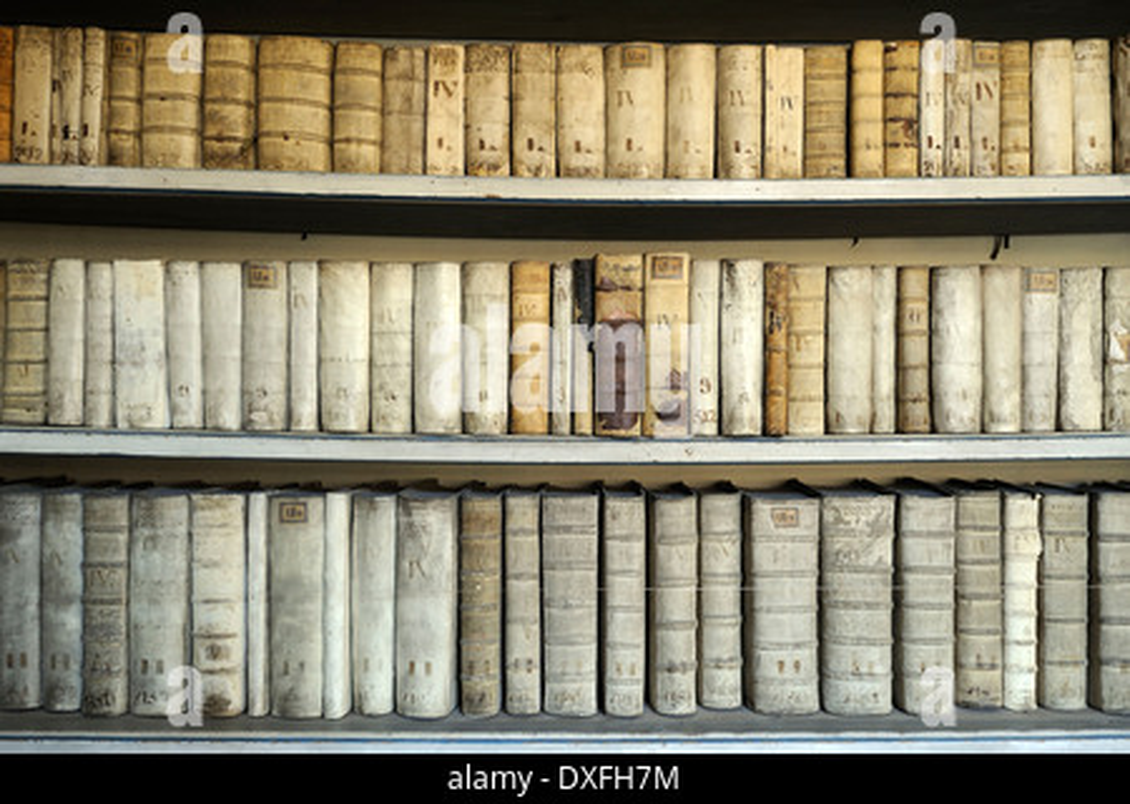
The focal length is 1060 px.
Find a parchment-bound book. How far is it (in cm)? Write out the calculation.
Location: (428, 604)
Edges: (425, 717), (428, 491)
Size in the image = √((428 - 425)² + (717 - 491)²) = 226 px
Physical size ≈ 33.5 cm
Distance = focal length × physical size / size in the image = 1060 × 33.5 / 226 = 157.1 cm
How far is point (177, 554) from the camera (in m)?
1.56
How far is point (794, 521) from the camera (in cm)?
158.1
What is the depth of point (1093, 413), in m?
1.58
